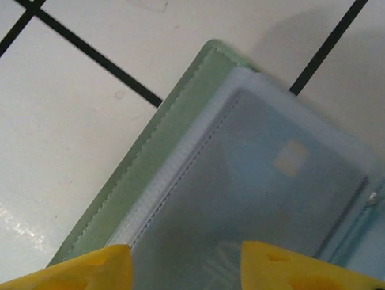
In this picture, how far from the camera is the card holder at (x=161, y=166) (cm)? Approximately 10.6 centimetres.
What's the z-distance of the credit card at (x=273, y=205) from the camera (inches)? Approximately 4.0 inches.
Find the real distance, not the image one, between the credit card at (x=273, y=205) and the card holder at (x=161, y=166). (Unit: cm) Approximately 3.9 centimetres.
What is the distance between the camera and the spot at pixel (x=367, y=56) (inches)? Approximately 4.8 inches.
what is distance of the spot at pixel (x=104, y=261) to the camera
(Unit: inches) Approximately 3.0 inches.
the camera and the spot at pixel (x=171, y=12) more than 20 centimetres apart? No.
